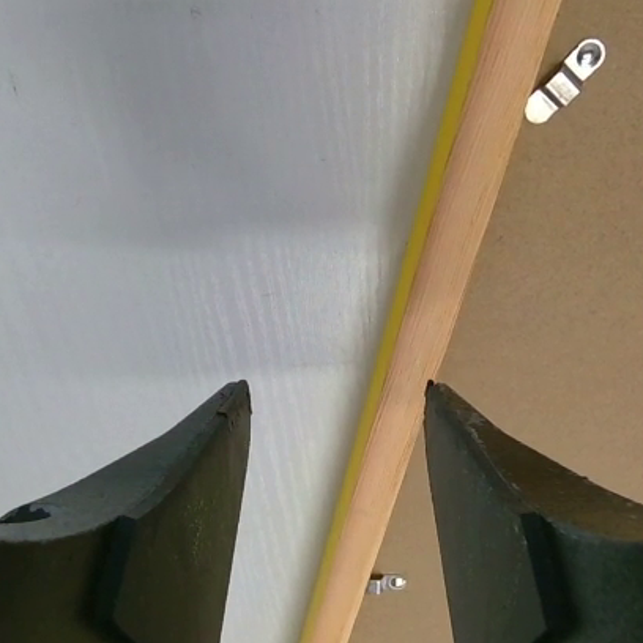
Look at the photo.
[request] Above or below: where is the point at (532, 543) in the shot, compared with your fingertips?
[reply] below
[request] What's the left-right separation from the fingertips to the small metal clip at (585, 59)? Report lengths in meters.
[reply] right: 0.063 m
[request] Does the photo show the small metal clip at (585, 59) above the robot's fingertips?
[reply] yes
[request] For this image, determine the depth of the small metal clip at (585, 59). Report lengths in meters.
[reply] approximately 0.156 m
